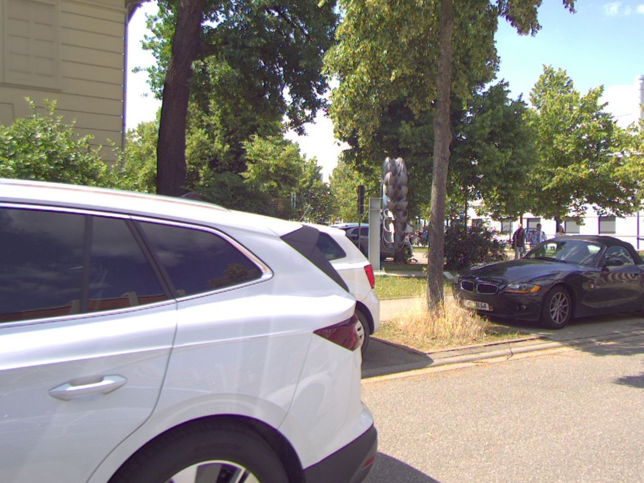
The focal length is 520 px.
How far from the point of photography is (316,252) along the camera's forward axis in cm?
239

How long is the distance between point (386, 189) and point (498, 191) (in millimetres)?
5138

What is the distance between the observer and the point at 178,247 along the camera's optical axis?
203 cm

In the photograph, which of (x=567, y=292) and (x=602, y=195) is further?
(x=602, y=195)

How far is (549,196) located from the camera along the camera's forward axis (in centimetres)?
2762

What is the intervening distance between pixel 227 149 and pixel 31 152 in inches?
1043

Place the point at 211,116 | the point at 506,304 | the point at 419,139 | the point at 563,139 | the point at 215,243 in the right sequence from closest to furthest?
the point at 215,243
the point at 506,304
the point at 419,139
the point at 563,139
the point at 211,116

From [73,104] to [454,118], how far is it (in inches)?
478

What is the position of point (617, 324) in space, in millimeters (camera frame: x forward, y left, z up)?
(7670, -4213, -1126)

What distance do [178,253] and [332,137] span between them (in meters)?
5.30

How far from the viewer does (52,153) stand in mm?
7846

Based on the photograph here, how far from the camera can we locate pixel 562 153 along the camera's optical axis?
28.7 metres

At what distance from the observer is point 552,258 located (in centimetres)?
823

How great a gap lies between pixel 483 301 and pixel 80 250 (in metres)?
6.90

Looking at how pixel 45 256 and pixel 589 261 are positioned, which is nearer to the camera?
pixel 45 256

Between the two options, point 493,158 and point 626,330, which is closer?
point 626,330

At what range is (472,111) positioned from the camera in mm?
16299

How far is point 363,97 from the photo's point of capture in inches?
293

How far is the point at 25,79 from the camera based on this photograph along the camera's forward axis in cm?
1218

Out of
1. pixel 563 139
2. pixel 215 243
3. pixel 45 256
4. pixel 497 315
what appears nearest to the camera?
pixel 45 256

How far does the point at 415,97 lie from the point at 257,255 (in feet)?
23.0

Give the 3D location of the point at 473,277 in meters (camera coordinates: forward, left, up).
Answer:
(8.04, -2.28, -0.52)

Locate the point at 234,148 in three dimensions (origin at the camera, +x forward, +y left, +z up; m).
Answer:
(34.62, 5.91, 6.00)
